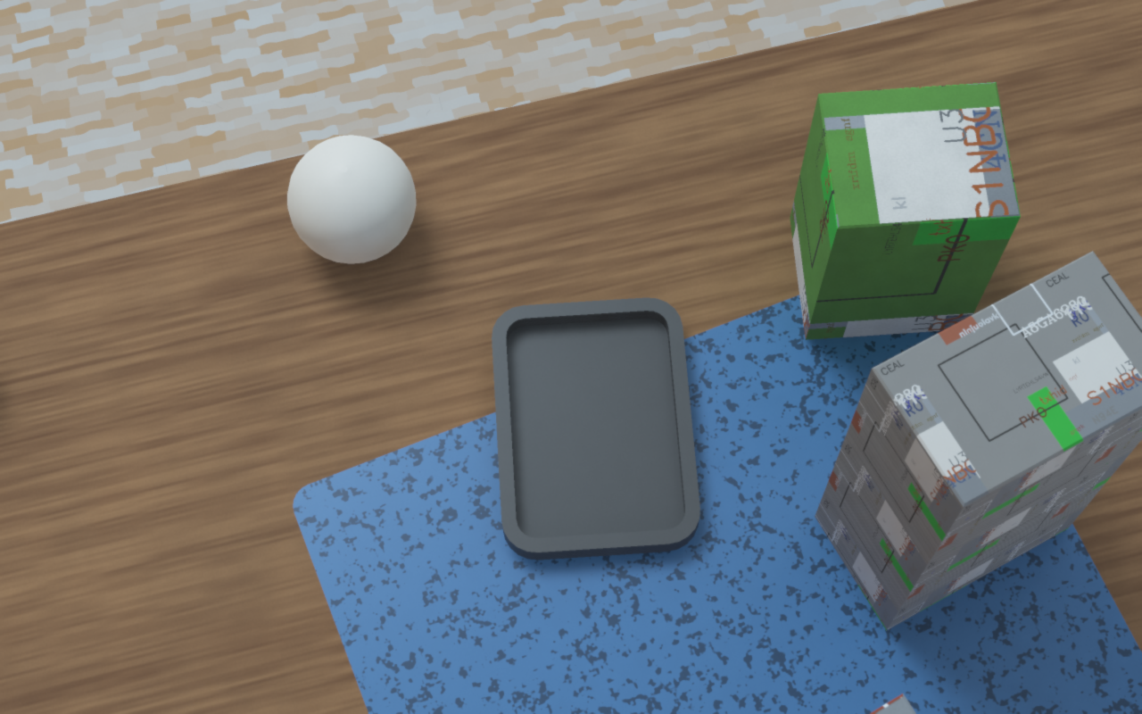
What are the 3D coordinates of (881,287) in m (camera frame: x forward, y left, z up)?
(0.776, -0.130, 0.029)

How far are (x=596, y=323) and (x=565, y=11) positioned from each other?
1023mm

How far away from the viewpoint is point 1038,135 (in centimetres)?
86.3

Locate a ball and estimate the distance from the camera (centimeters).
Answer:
[351,199], 79.3 centimeters

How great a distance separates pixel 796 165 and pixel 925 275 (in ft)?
0.374

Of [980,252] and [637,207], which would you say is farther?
[637,207]

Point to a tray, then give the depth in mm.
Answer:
(594, 429), 806 mm

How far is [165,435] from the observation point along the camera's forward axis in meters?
0.810

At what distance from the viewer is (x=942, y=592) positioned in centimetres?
76.2

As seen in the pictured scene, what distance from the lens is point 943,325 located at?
819mm

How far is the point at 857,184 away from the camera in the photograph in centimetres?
72.7

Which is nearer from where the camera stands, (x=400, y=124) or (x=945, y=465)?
(x=945, y=465)

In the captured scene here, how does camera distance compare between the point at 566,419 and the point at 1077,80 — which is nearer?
the point at 566,419

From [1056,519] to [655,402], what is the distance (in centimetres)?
17.7

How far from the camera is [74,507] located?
79.8 cm

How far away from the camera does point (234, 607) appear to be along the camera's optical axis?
78.1 cm

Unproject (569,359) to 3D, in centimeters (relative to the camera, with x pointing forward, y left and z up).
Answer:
(81.9, 0.1, -0.1)

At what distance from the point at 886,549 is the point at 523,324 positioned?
0.650ft

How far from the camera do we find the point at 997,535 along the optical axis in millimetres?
706
